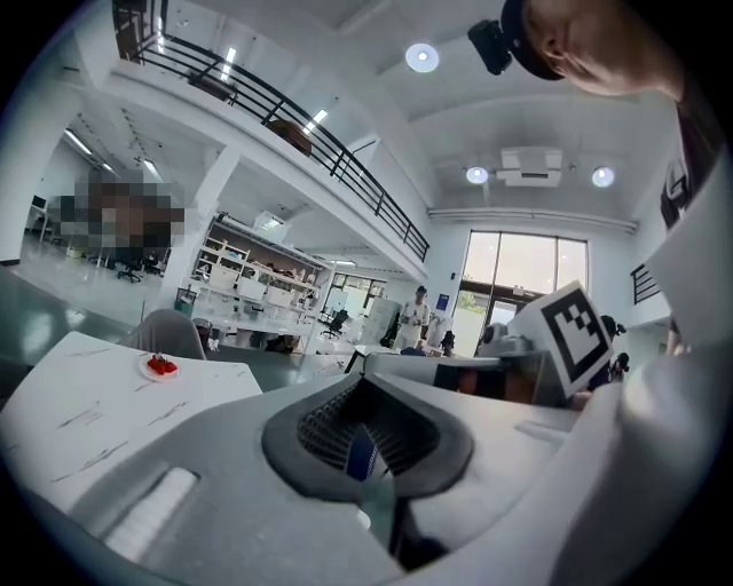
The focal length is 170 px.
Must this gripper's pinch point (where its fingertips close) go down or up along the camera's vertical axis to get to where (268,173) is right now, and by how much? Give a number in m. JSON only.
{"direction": "up", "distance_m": 1.579}

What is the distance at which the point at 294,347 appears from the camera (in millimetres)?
2745

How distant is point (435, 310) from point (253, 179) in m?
5.20

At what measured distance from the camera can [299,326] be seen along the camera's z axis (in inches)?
122.36

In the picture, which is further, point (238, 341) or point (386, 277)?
point (386, 277)

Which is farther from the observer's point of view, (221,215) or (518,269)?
(518,269)

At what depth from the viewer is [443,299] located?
4653 millimetres

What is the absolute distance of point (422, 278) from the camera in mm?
4972

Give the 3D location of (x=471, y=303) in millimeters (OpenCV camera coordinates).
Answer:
(2974, 365, 4332)

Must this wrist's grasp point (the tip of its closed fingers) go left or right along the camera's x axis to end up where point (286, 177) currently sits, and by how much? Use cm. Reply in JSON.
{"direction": "left", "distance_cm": 102.6}

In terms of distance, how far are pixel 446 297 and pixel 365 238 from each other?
2940mm

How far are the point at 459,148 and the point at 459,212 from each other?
1.79m

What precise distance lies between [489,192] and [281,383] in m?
6.70

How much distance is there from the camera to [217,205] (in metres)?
1.53

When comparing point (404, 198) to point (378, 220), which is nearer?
point (378, 220)

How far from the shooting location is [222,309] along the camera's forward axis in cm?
199.7

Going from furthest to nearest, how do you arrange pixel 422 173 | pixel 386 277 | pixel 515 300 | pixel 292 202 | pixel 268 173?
1. pixel 386 277
2. pixel 422 173
3. pixel 515 300
4. pixel 292 202
5. pixel 268 173

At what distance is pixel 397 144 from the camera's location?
3.48 meters

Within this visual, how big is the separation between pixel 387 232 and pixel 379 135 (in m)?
2.32

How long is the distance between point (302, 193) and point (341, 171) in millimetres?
1047

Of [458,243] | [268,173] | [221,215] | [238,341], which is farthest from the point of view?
[458,243]

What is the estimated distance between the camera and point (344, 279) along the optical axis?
7243 millimetres

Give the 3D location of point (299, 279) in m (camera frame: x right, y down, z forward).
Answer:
(-0.976, -0.166, 2.546)

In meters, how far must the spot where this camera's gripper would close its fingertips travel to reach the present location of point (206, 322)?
2.29

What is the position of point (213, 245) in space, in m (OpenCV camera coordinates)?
(-5.174, -1.565, 4.782)

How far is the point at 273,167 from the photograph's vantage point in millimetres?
1794

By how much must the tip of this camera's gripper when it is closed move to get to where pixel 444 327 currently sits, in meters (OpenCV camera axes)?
(2.120, 0.923, 4.126)
